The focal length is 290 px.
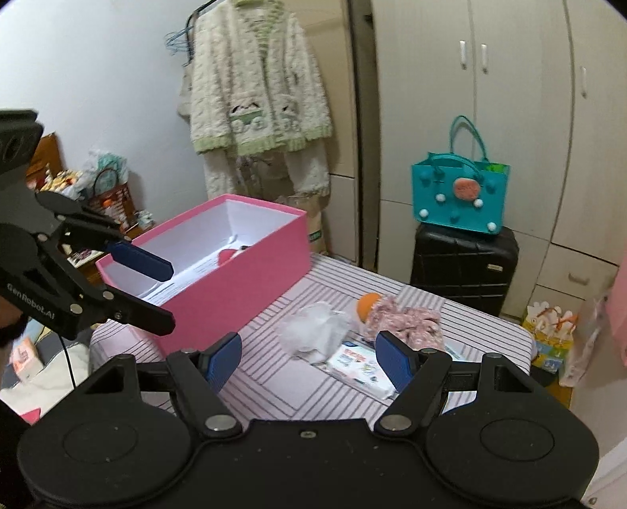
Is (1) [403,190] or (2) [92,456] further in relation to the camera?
(1) [403,190]

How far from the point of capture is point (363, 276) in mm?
491

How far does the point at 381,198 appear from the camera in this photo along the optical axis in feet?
3.790

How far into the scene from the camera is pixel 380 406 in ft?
0.939

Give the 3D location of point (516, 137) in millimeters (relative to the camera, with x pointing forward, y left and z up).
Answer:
(745, -661, 393)

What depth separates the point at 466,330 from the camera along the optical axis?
367 millimetres

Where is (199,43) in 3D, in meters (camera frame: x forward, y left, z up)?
(0.777, 0.385, 0.736)

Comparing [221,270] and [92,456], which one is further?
[221,270]

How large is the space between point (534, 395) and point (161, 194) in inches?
65.42

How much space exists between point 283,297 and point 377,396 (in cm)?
21.9

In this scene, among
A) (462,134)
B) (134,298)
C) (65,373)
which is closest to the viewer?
(134,298)

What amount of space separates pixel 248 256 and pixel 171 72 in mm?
1419

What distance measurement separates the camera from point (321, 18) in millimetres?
974

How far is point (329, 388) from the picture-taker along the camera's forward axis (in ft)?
1.026

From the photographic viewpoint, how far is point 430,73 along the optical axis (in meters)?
0.809

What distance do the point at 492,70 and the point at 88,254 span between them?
158.3 centimetres

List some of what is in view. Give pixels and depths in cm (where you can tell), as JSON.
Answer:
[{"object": "fluffy cardigan", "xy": [257, 83], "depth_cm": 92.6}, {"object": "orange ball", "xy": [368, 304], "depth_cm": 38.2}, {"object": "white mesh puff", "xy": [317, 329]}, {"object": "pink frilly cloth", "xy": [408, 321], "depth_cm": 32.4}, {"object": "pink box", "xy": [241, 282], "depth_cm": 37.6}]

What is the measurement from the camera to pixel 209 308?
1.113ft
